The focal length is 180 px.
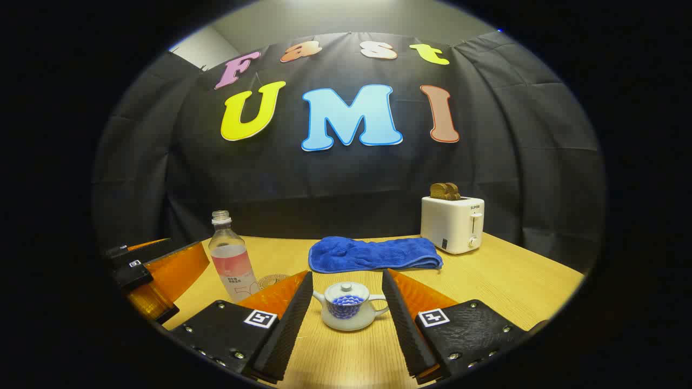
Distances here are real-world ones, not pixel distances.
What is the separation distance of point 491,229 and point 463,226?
1.209ft

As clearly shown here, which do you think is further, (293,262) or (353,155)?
(353,155)

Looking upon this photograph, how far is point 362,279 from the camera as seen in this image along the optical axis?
316 millimetres

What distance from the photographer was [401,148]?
568 mm

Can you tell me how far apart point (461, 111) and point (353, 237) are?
0.787 meters

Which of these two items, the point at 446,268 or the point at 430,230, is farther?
the point at 430,230

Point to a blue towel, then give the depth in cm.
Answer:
(374, 253), 39.0 cm

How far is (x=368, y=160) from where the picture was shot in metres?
0.569

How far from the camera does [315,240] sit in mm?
589

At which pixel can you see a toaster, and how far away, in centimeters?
(452, 223), 36.5 centimeters

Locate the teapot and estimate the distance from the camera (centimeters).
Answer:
(348,305), 15.8 centimeters

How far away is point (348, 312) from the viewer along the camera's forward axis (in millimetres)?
158

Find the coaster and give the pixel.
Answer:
(273, 280)

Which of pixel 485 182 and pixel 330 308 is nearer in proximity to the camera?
pixel 330 308

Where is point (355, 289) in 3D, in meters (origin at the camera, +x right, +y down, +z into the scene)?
(0.010, 0.120, 0.179)

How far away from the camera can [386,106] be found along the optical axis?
563 mm

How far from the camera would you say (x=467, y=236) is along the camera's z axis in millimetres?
345

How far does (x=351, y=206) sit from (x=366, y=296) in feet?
1.391

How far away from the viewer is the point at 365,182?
573 millimetres

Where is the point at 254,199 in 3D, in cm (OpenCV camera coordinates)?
(-34.1, 0.2, 58.0)

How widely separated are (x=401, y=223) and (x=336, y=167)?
12.47 inches
